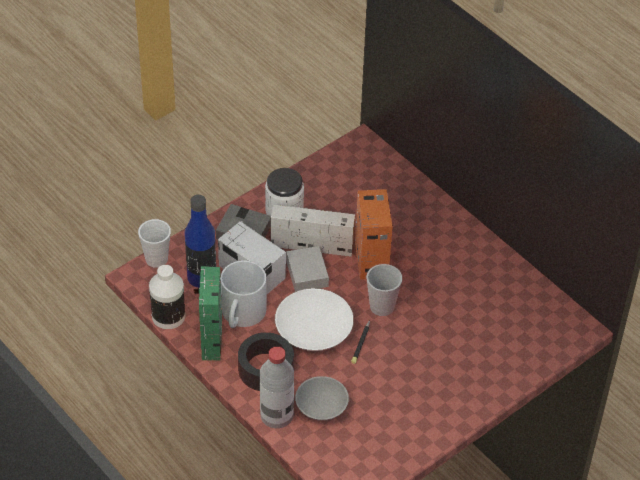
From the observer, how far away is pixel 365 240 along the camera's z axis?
336.2cm

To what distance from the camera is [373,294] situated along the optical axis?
334.0cm

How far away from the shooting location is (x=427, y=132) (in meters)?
3.557

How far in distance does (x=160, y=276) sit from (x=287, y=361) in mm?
327

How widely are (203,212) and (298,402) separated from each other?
1.353ft

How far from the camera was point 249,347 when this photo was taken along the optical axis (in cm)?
327.9

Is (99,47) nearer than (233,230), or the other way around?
(233,230)

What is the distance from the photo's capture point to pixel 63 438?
2.987 meters

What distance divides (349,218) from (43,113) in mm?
1631

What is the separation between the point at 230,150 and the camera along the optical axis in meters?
4.719

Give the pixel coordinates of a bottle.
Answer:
(199, 241)

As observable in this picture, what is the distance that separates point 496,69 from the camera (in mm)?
3248

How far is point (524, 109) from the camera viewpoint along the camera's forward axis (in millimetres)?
3239

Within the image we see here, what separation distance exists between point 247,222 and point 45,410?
70.4 cm

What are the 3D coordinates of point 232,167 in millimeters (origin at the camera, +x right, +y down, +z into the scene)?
(-242, -200, 4676)

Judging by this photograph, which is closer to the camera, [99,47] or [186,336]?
[186,336]

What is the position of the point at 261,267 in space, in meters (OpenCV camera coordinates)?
(-0.115, 0.054, 3.340)

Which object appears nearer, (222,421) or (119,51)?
(222,421)

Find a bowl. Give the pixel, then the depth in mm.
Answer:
(314, 319), 3378 mm
